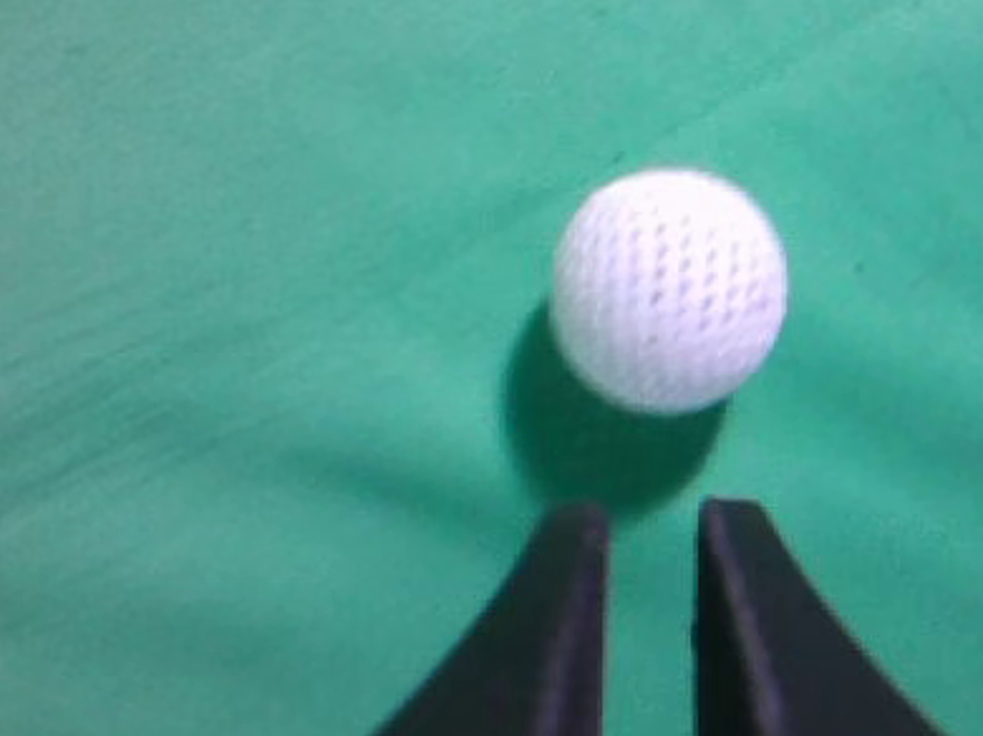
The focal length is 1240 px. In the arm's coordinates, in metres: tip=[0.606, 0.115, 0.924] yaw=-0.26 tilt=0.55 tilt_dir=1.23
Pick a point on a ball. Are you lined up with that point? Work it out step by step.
Ball: at (669, 306)
Where the gripper would land: (622, 547)
Gap right in the image ≈ 0.005 m
Gap up in the image ≈ 0.040 m
Image right, in the arm's axes = (cos(yaw), sin(yaw)) = (cos(-0.26), sin(-0.26)) = (0.966, -0.257)
Image up, in the arm's axes = (-sin(yaw), cos(yaw)) = (0.257, 0.966)
Move = gap right × image right + gap up × image up = 0.005 × (0.966, -0.257) + 0.040 × (0.257, 0.966) = (0.015, 0.037) m
Target = tip + move = (0.606, 0.115) + (0.015, 0.037) = (0.621, 0.152) m
Length of the move = √(0.015² + 0.037²) = 0.040 m
Lined up (within 0.02 m)? 0.040 ≥ 0.02, so no
